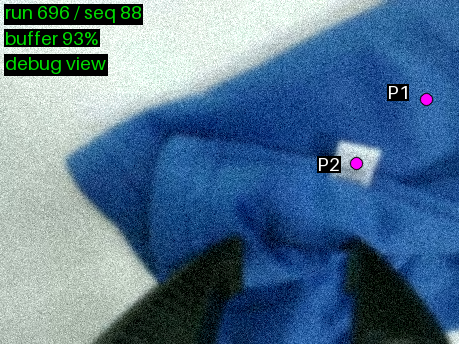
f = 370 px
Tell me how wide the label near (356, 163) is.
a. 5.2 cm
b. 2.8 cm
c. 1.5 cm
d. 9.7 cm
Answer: c.
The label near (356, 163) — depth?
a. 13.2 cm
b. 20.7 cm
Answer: a.
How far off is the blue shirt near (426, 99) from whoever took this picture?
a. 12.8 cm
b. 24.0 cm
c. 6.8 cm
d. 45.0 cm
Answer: a.
